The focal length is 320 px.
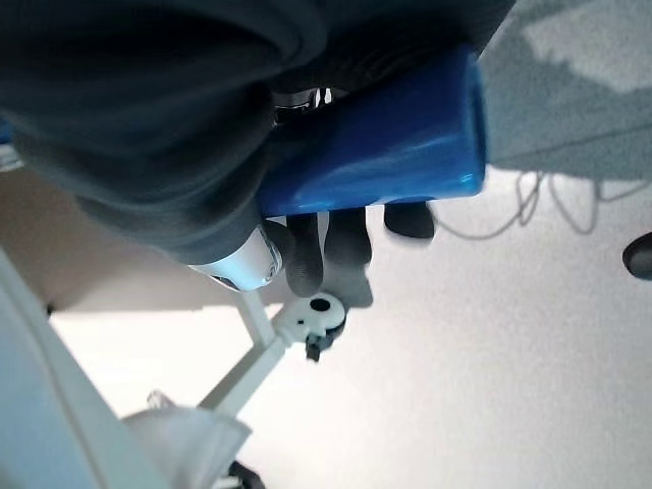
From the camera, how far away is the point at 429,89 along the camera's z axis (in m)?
0.077

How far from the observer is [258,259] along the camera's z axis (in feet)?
0.365

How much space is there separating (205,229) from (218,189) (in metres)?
0.011

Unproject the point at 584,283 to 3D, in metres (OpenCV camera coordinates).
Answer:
(0.396, 0.034, 0.465)

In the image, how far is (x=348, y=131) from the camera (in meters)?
0.089

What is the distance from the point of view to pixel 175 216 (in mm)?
74

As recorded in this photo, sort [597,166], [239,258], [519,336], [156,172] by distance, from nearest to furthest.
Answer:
[156,172] → [239,258] → [597,166] → [519,336]

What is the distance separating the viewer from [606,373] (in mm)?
510

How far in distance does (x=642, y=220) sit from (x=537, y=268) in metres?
0.131

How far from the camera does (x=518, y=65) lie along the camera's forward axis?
0.391 m

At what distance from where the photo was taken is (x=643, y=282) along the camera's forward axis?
44.3 centimetres

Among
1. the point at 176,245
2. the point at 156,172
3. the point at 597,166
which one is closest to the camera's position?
the point at 156,172

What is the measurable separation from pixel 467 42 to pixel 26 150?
0.090m

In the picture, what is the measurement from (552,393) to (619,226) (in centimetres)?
29.9

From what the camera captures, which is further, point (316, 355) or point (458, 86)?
point (316, 355)

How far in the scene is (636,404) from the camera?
52.0cm

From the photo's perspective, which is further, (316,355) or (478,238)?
(316,355)

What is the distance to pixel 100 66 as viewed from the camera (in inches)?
1.75

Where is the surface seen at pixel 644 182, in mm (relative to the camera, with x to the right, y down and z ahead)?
(416, -96, 395)

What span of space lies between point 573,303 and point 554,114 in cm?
27.3

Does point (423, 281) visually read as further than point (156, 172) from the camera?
Yes

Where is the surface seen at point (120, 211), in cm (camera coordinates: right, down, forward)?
(-4.0, -1.0, 6.8)

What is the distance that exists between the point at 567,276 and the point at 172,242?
1.849 ft
